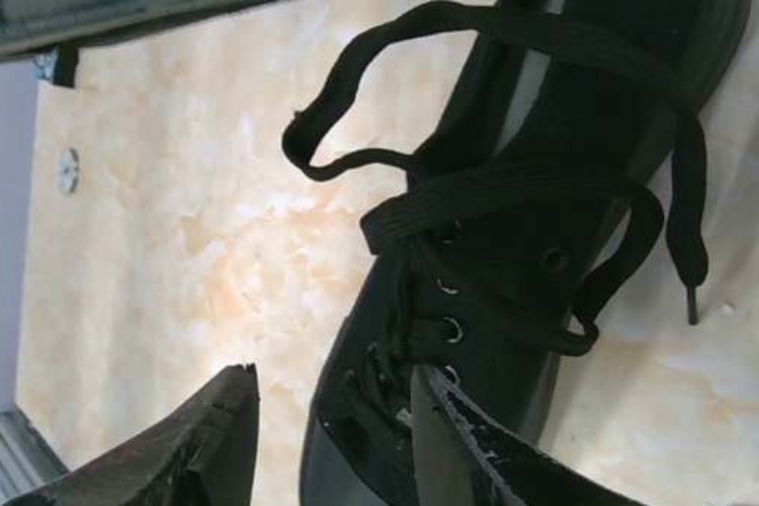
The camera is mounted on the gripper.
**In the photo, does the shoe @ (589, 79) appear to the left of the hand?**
no

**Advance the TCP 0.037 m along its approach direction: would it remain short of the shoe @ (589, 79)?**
yes

